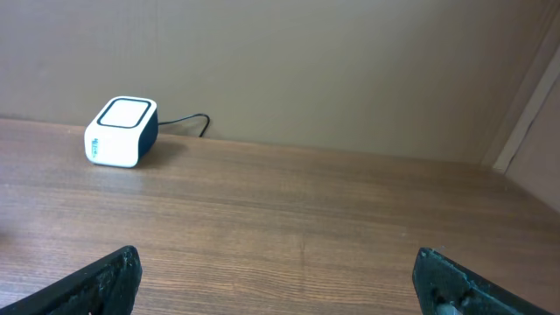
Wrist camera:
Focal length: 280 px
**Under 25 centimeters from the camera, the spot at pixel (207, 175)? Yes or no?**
no

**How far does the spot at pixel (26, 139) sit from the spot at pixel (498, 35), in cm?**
approximately 92.6 centimeters

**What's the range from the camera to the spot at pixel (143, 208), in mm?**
approximately 392 millimeters

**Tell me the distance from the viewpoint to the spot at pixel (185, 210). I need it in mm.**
approximately 401 millimeters

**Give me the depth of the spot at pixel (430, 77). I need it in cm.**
approximately 58.0 centimeters

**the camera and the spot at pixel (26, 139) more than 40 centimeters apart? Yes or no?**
yes

